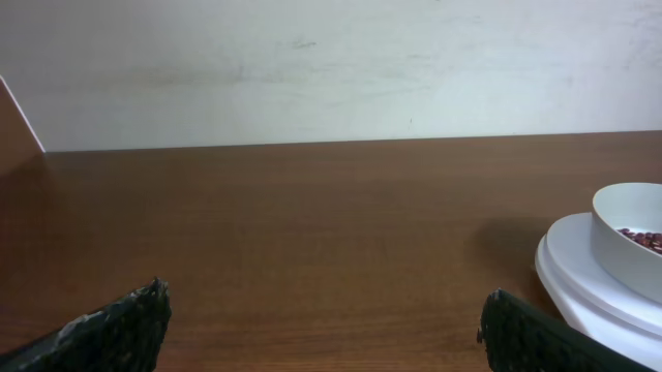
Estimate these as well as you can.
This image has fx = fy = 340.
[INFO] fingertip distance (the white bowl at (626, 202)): 337 millimetres
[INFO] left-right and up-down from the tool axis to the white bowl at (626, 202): right 266 millimetres / down 72 millimetres
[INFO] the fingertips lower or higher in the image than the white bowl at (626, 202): lower
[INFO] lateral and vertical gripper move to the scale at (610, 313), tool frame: right 209 millimetres / down 123 millimetres
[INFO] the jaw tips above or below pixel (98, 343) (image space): above
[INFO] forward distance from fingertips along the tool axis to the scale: 112 millimetres
